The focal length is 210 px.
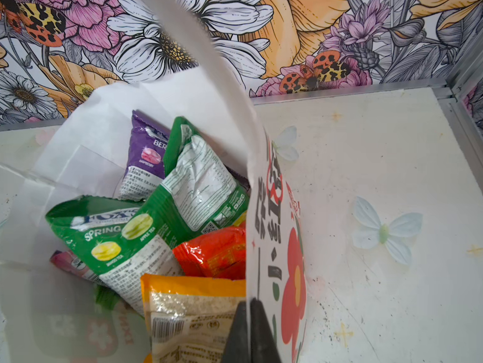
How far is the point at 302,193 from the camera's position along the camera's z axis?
0.381 meters

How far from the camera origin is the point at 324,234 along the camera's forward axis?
342 mm

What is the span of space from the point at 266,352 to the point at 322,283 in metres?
0.293

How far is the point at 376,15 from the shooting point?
0.378 metres

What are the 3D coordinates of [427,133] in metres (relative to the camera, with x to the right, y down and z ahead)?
(0.354, -0.084, 0.393)

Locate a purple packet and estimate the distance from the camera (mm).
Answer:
(145, 156), 193 mm

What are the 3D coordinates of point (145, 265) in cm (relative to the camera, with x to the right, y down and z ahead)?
(-6.2, 5.2, 14.0)

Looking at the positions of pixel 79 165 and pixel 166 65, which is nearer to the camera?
pixel 79 165

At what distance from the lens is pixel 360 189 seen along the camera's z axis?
366 mm

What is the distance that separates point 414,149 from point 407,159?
0.027 meters

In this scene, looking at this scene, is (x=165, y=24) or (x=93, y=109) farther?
(x=165, y=24)

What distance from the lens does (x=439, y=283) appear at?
0.937 feet

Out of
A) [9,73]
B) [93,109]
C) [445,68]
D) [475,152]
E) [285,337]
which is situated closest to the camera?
[285,337]

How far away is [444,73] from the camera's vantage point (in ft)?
1.514

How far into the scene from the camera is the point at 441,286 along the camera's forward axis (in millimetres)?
284

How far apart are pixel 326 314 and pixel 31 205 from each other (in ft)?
1.175

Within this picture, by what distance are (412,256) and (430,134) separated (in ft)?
0.755

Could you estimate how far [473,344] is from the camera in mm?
251
